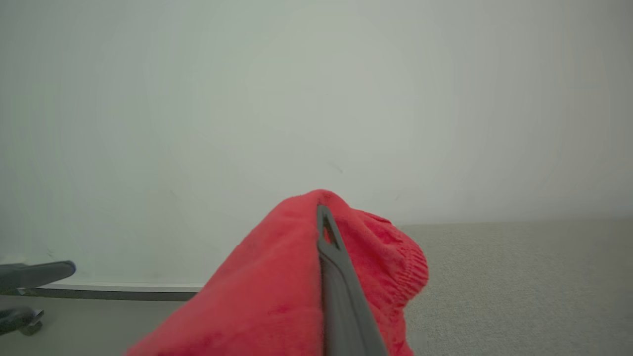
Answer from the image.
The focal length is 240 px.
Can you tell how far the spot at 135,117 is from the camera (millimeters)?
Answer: Approximately 549 millimeters.
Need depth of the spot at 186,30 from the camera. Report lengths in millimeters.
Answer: Approximately 477 millimeters.
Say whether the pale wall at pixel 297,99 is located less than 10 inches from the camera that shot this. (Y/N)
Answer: N.
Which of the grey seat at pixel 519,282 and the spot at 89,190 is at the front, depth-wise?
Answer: The grey seat at pixel 519,282.
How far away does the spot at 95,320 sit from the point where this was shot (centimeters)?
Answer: Approximately 71.8 centimeters.
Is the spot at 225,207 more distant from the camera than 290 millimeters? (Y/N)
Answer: Y.
